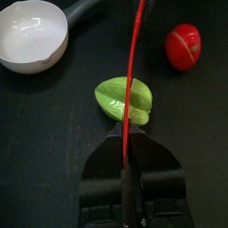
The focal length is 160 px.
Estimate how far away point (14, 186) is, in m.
0.185
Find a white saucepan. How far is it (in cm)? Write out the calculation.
Pixel: (28, 36)
Opposite edges: (45, 1), (54, 64)
Apparent size = √((54 - 45)² + (64 - 1)²) = 64 px
Physical size ≈ 9.8 cm
Depth = focal length × physical size / apparent size = 160 × 9.8 / 64 = 24.5 cm
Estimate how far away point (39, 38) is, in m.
0.272
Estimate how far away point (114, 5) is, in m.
0.326
